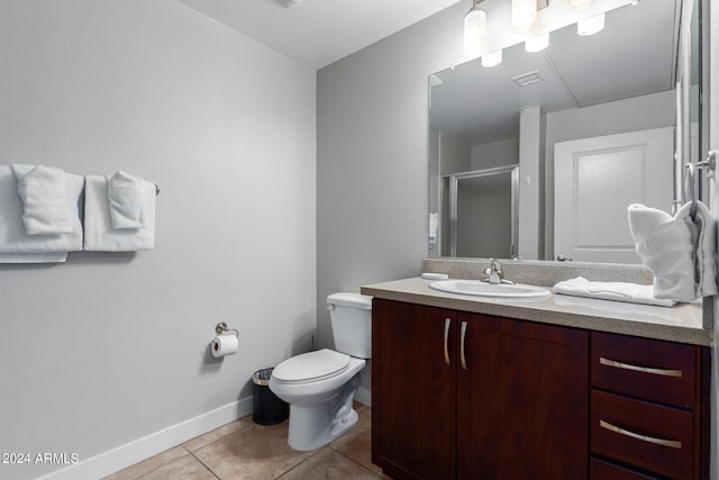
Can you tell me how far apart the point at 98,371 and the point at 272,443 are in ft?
3.06

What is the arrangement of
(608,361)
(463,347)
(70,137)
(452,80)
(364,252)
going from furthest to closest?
1. (364,252)
2. (452,80)
3. (70,137)
4. (463,347)
5. (608,361)

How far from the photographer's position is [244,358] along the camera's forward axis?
2139 millimetres

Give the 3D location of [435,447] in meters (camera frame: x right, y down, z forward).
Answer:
(0.31, 0.84, 1.36)

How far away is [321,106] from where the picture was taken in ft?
8.37

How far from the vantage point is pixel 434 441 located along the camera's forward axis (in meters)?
1.36

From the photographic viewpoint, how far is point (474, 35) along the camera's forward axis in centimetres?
170

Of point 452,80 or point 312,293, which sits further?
point 312,293

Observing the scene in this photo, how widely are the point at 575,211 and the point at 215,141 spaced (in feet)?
6.39

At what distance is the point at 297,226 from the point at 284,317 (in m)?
0.65

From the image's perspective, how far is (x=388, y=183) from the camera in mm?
2172

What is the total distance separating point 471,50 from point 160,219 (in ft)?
6.18

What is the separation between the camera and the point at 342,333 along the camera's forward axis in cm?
209

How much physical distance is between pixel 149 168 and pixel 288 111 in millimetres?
1019

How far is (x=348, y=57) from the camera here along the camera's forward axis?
2.37m

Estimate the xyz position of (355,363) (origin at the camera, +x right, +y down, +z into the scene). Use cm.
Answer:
(-2, 71, 194)

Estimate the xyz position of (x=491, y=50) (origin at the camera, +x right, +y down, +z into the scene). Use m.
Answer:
(0.69, -0.99, 1.75)

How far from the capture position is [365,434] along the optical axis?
193cm

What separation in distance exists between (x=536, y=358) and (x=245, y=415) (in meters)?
1.82

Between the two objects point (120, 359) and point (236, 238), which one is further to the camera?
point (236, 238)

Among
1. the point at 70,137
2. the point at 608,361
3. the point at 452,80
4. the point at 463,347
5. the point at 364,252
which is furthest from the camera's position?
the point at 364,252

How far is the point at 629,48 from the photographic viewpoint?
141 centimetres

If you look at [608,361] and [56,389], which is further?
[56,389]
